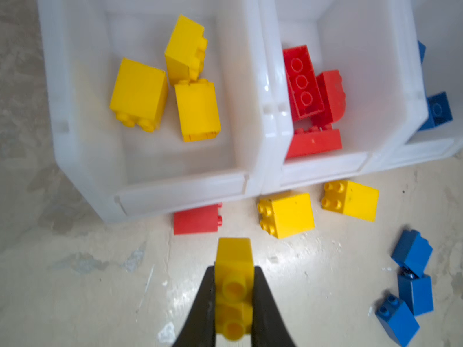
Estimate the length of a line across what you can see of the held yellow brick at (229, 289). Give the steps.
Real size ≈ 1.5 cm
Edge pixels: (215, 289), (253, 289)
Size in the image = 253 - 215 = 38 px
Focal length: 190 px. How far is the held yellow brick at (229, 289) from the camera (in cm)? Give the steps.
Distance = focal length * real size / size in the image = 190 * 1.5 / 38 = 7.5 cm
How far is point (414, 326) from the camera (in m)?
0.22
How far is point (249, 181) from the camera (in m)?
0.15
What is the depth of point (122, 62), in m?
0.14
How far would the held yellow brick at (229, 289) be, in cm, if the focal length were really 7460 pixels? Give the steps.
Distance = focal length * real size / size in the image = 7460 * 1.5 / 38 = 294.5 cm
